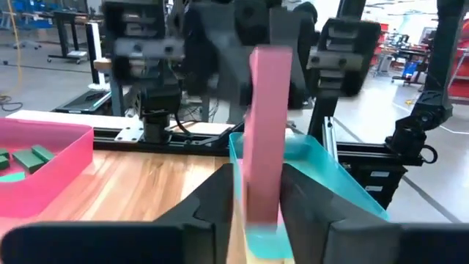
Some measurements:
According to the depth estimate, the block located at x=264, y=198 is 10 centimeters from the camera.
